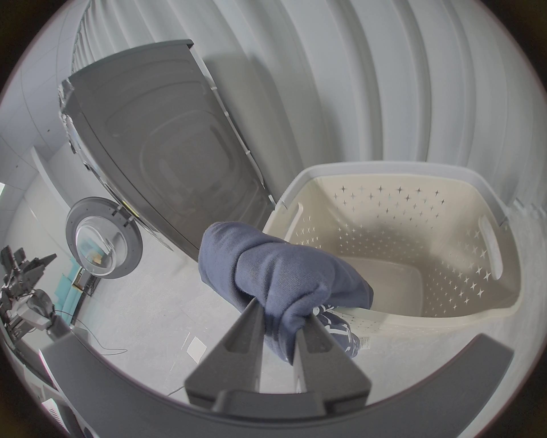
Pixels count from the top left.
In this picture, how far from the camera is pixel 185,100? Round it.
Answer:
30 cm
In this picture, how far from the camera is the garment at 285,280? Round it.
Answer:
7 cm
In this picture, how far from the camera is pixel 311,267? Round it.
Answer:
7 cm
In this picture, how far from the camera is pixel 195,112? Round it.
Answer:
33 cm
In this picture, how far from the camera is pixel 400,252? Round it.
Answer:
33 cm
In this picture, how far from the camera is pixel 172,286? Round it.
Answer:
73 cm
How distant is pixel 195,160 from the garment at 285,280? Round it.
Answer:
40 cm
Would pixel 293,199 be more than 10 cm from the camera in this shot?
Answer:
yes
